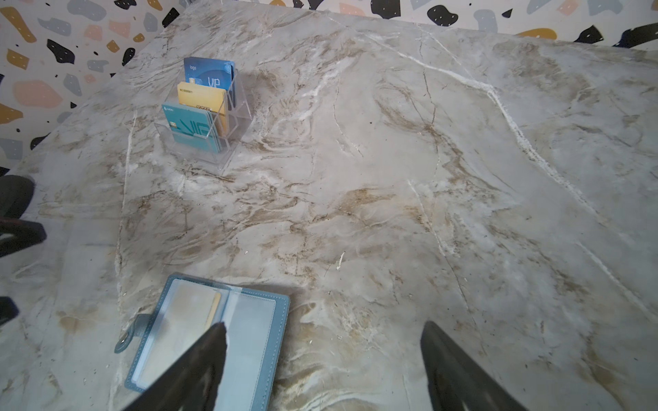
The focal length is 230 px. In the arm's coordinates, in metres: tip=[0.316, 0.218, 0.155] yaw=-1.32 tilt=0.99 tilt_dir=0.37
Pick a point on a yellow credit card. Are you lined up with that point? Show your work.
Yellow credit card: pixel (197, 96)
Where the gripper would land, going straight down: (351, 340)
Error right in the image ≈ -0.194 m
Error up in the image ≈ 0.274 m
Image right, in the arm's axes = (cos(yaw), sin(yaw)) = (cos(-1.32), sin(-1.32)) = (0.248, -0.969)
Image up, in the arm's axes = (-sin(yaw), cos(yaw)) = (0.969, 0.248)
Move = error right · image right + error up · image up = -0.194 · (0.248, -0.969) + 0.274 · (0.969, 0.248) = (0.217, 0.256) m
Goal = tip + move = (0.316, 0.218) + (0.217, 0.256) = (0.533, 0.474) m
Length of the move = √(0.217² + 0.256²) = 0.336 m
Lined up (within 0.02 m)? 0.336 ≥ 0.02, so no
